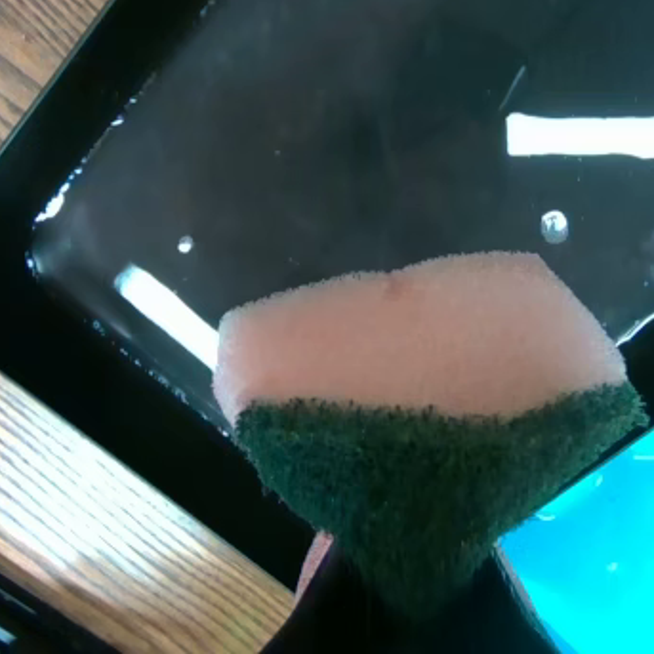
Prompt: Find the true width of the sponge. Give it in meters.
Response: It's about 0.046 m across.

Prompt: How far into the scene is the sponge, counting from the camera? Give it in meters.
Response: The depth is 0.068 m.

